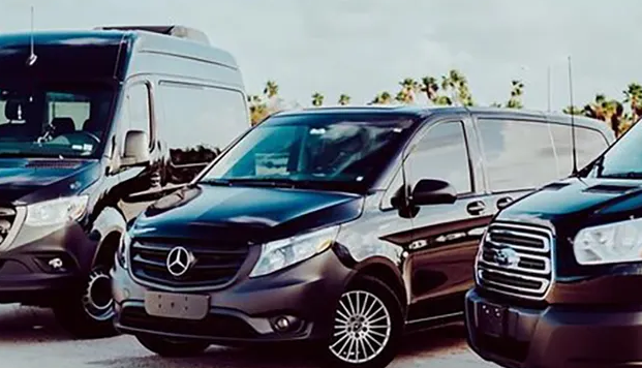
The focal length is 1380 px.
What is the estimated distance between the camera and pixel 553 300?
7.33 m

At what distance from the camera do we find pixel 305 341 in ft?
29.7

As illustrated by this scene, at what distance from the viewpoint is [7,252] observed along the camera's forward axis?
10871 mm

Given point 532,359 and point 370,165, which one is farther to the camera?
point 370,165

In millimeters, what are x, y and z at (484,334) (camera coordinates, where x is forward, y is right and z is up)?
(7837, 933, -859)

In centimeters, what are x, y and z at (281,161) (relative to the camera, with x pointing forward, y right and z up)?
(1038, -30, 17)

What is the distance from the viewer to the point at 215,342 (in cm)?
910

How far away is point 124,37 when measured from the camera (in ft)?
40.4

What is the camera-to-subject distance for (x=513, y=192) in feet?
36.0

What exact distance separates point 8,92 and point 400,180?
397 cm

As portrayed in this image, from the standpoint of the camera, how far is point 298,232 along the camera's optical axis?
9.10 meters

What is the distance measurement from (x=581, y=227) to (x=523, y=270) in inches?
18.9

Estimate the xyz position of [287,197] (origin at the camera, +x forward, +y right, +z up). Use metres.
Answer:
(9.60, -0.23, -0.10)

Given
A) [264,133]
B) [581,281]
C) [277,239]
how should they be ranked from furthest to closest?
[264,133]
[277,239]
[581,281]

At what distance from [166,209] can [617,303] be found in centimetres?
380

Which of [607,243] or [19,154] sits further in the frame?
[19,154]

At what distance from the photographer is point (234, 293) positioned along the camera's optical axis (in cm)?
899

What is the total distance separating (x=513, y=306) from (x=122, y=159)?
195 inches

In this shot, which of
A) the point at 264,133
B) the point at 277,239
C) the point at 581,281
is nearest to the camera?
the point at 581,281

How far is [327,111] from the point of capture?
10.7m

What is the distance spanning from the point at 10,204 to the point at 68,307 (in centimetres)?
102

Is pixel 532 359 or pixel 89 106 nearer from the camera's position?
pixel 532 359

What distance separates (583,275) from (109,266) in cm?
535
